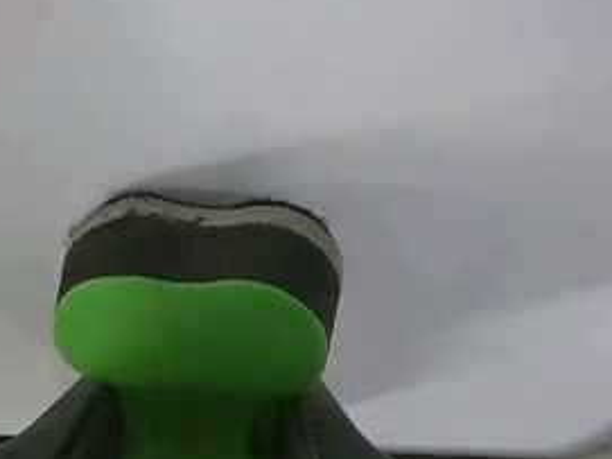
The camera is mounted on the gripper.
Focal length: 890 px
1. Could you estimate how far the point at x=75, y=91 is from the camera?
about 12.7 cm
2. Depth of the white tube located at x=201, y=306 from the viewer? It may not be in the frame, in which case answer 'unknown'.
unknown
3. Give me the depth of the green eraser located at x=197, y=353. It may not be in the frame, in which case answer 'unknown'.
about 11.3 cm
